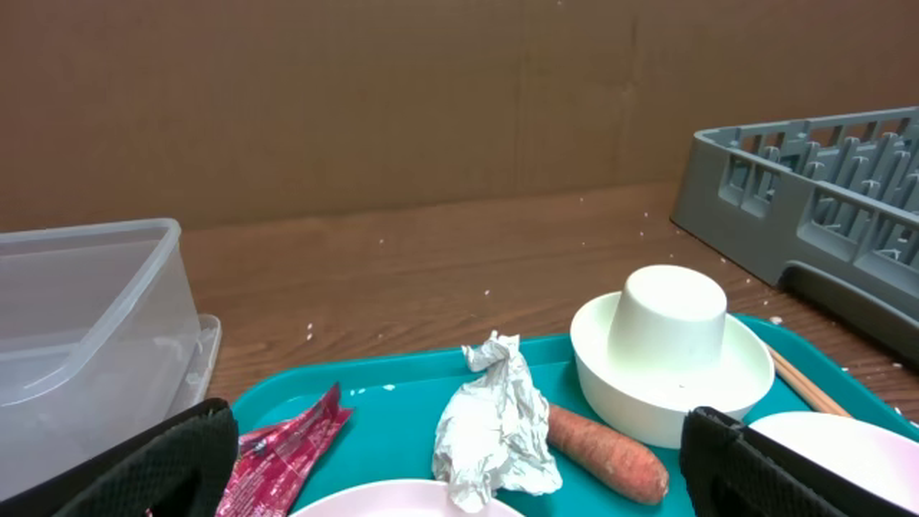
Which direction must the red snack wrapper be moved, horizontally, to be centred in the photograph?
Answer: right
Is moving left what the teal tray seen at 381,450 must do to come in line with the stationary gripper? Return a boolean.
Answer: false
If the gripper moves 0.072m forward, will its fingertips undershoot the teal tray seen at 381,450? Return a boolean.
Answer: true
